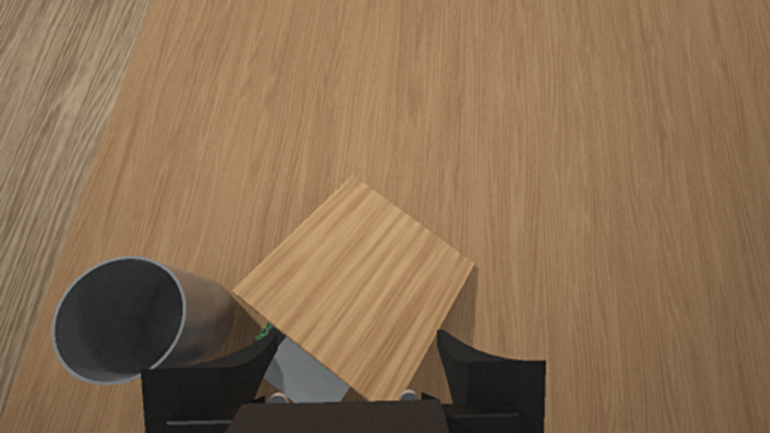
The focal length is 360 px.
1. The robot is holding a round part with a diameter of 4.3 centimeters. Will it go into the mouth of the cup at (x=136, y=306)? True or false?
True.
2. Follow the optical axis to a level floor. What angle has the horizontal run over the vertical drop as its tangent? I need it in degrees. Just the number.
17
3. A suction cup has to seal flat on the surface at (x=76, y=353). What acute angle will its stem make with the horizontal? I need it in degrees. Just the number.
0
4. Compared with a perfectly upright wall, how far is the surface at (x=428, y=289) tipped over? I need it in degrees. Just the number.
70
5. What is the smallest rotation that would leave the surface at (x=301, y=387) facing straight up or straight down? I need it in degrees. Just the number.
0
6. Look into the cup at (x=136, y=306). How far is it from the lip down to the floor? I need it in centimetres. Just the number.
9.6
